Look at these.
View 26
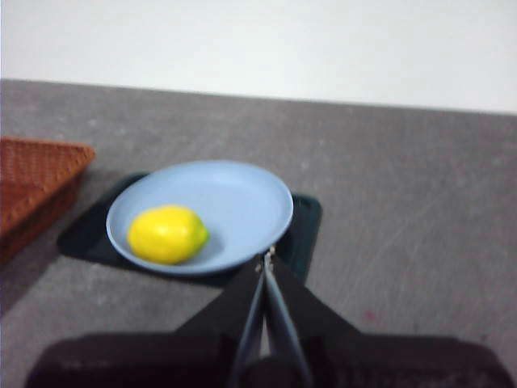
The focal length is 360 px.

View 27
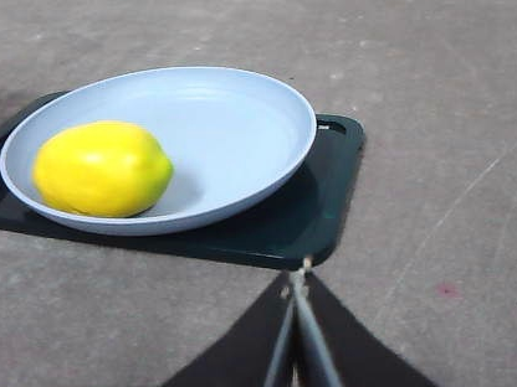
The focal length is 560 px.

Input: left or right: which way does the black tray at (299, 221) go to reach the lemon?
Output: left
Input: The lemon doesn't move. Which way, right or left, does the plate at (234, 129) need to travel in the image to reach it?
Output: left
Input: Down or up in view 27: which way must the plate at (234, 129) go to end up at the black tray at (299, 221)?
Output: down
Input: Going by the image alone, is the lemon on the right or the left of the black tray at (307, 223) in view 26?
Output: left
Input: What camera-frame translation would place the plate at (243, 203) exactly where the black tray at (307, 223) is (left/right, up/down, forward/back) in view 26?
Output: 0.074 meters right / 0.022 meters down / 0.023 meters back
